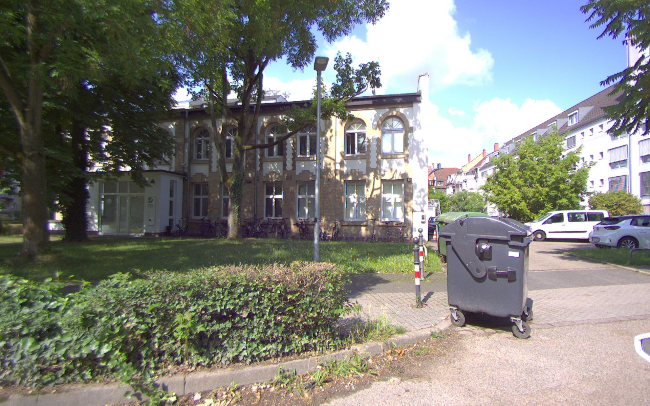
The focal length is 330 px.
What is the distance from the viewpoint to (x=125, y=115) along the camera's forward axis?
13.7 m

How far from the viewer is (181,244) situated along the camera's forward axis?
429 inches

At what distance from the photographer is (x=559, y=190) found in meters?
27.2

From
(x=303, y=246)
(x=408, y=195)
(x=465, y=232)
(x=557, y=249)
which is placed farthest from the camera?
(x=408, y=195)

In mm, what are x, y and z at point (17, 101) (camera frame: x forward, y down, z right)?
(11770, -3528, -10946)

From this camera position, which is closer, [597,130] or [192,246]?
[192,246]

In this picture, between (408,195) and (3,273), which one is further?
(408,195)

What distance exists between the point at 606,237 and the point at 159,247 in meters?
16.6

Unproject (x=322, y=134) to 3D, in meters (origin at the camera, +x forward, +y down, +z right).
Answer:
(19.78, -4.05, -0.29)

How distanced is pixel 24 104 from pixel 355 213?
1541cm

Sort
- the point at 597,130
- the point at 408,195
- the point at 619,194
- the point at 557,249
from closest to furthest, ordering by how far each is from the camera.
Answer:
the point at 557,249, the point at 408,195, the point at 619,194, the point at 597,130

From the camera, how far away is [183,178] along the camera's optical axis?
2119cm

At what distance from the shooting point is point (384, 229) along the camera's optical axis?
18889 mm

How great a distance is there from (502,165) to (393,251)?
27.1 meters

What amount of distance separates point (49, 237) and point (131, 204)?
13662mm

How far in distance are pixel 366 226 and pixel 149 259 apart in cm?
1281

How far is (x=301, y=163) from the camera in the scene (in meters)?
20.1

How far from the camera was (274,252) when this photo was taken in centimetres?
939

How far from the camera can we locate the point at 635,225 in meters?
12.9

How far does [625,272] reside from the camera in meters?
8.21

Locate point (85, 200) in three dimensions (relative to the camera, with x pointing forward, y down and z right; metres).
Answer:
(14.46, -0.22, -10.51)

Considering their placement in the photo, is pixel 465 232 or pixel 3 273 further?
pixel 3 273

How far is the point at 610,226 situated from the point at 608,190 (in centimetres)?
2434
